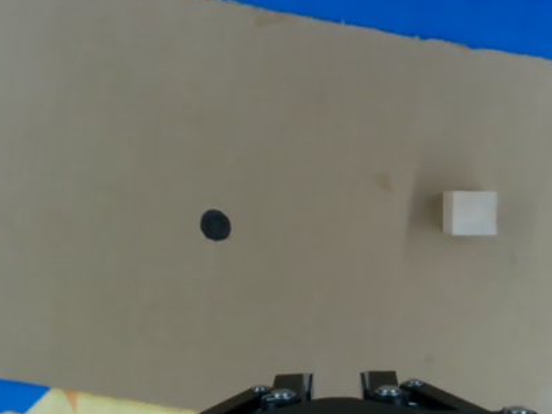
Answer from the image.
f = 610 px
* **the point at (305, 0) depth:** 17.4 in
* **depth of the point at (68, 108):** 17.7 in
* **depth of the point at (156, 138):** 17.6 in
